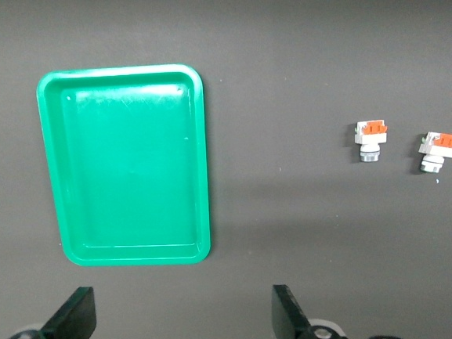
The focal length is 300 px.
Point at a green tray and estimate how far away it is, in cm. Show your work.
Pixel: (124, 128)
Opposite edges: (118, 68), (130, 263)
Span in the image = sqrt((130 - 118)**2 + (263 - 68)**2) = 195 px
True span ~ 32.9 cm
Distance from the camera = focal length * true span / span in the image = 300 * 32.9 / 195 = 50.6 cm
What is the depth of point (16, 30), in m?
0.482
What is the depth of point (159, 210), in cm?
54.3
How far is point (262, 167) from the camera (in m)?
0.517
